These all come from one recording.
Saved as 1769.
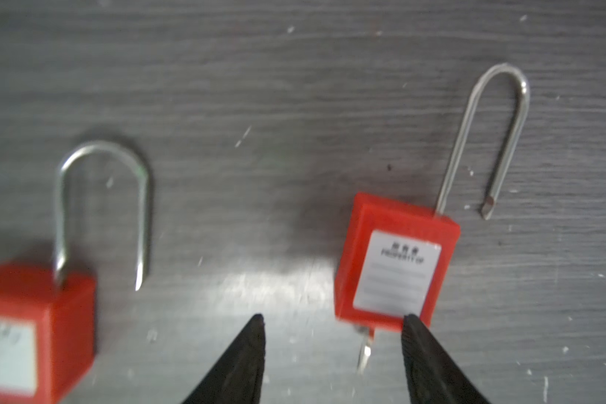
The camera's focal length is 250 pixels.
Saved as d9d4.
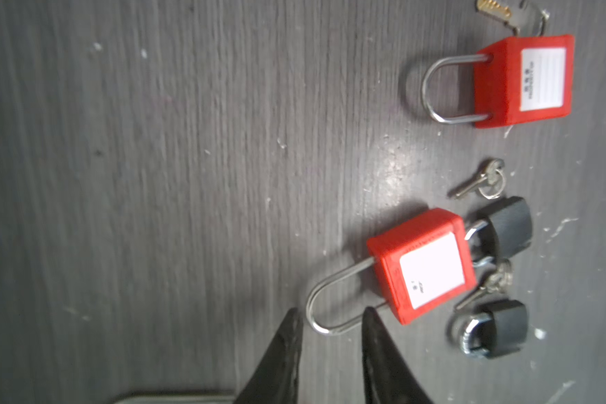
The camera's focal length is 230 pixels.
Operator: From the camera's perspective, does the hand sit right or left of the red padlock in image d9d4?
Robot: Left
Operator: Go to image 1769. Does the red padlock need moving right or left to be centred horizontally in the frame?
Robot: Right
